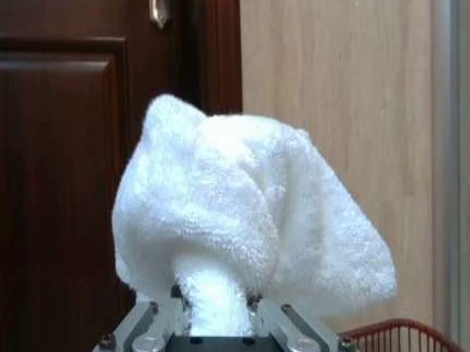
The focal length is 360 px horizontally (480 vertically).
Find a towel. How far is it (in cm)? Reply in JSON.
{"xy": [247, 219], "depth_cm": 19.2}
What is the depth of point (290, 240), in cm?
21.8
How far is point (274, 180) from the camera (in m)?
0.21
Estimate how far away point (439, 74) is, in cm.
82.7
